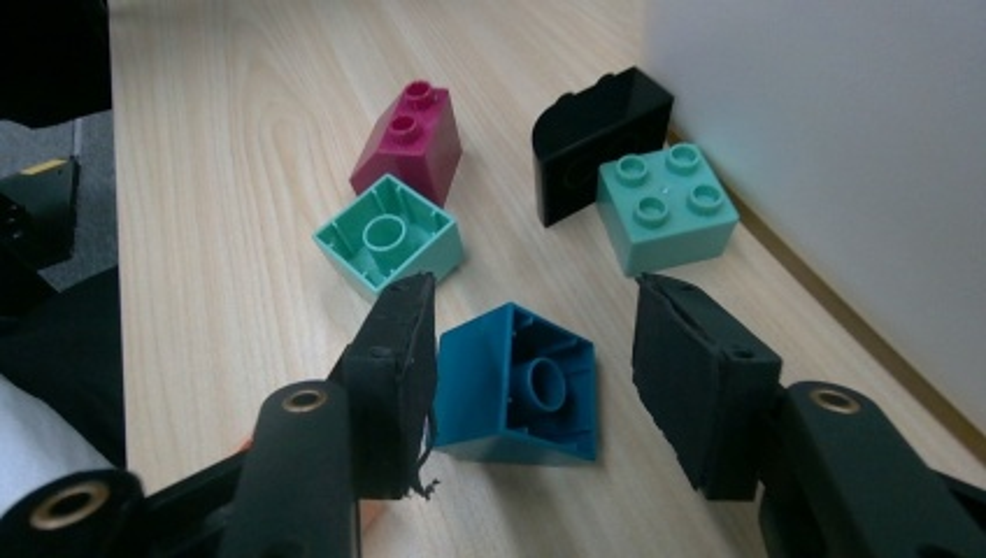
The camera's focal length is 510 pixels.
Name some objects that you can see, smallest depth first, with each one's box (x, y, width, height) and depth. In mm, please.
- blue toy block: [435, 305, 163, 160]; 120 mm
- blue toy block: [598, 144, 142, 133]; 141 mm
- black toy block: [533, 67, 141, 161]; 151 mm
- teal toy block: [314, 174, 149, 126]; 157 mm
- magenta toy block: [351, 81, 112, 126]; 159 mm

